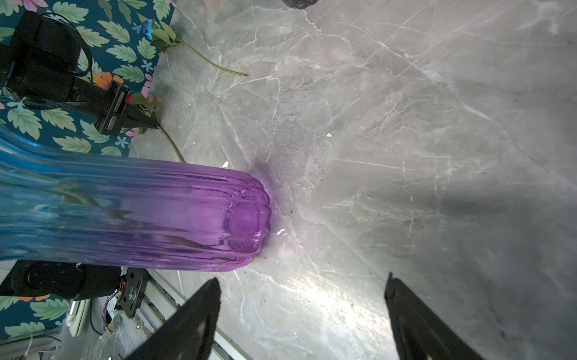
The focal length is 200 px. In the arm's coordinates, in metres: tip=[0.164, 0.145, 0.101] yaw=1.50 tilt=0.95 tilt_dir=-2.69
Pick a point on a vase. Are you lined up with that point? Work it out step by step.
Vase: pixel (181, 221)
Spot straight below the gripper: (362, 272)
Gap right in the image ≈ -0.122 m
Gap up in the image ≈ 0.036 m
Image right, in the arm's axes = (cos(yaw), sin(yaw)) = (cos(1.50), sin(1.50)) = (0.071, 0.997)
Image up, in the arm's axes = (-sin(yaw), cos(yaw)) = (-0.997, 0.071)
Move = gap right × image right + gap up × image up = -0.122 × (0.071, 0.997) + 0.036 × (-0.997, 0.071) = (-0.045, -0.119) m
Target = tip + move = (0.164, 0.145) + (-0.045, -0.119) = (0.119, 0.026) m
Length of the move = √((-0.045)² + (-0.119)²) = 0.127 m
Lined up (within 0.02 m)? 0.127 ≥ 0.02, so no
